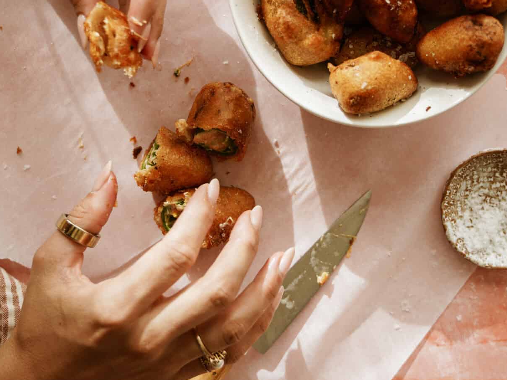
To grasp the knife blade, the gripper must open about 19 millimetres.
